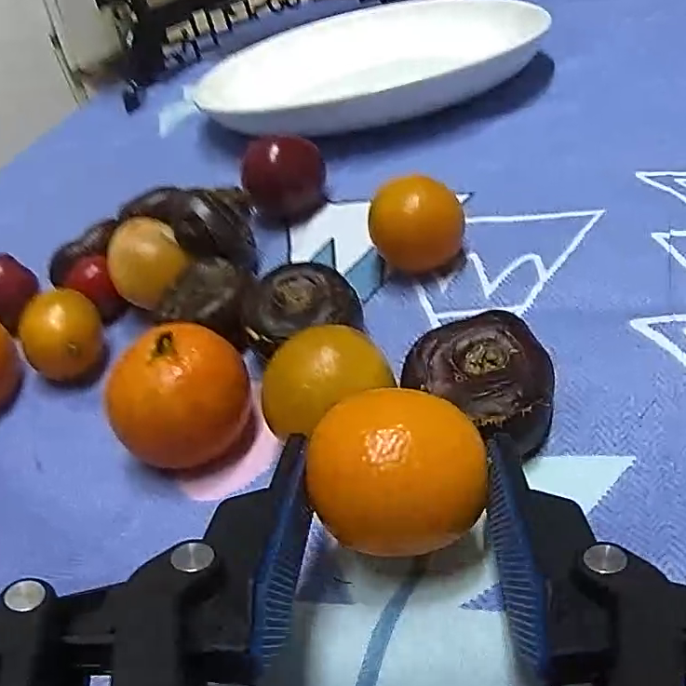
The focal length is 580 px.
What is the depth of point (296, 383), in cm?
14.2
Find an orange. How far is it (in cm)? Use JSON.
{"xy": [395, 463], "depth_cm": 10.2}
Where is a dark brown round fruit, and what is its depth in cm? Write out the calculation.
Pixel: (281, 173)
Endpoints: (241, 177), (325, 177)
Span in pixels = 325 - 241 = 84 px
True span ~ 3.9 cm
Depth = focal length * true span / span in pixels = 580 * 3.9 / 84 = 26.9 cm
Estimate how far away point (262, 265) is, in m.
0.244
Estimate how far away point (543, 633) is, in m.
0.065
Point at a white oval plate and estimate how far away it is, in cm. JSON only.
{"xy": [405, 60], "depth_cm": 42.6}
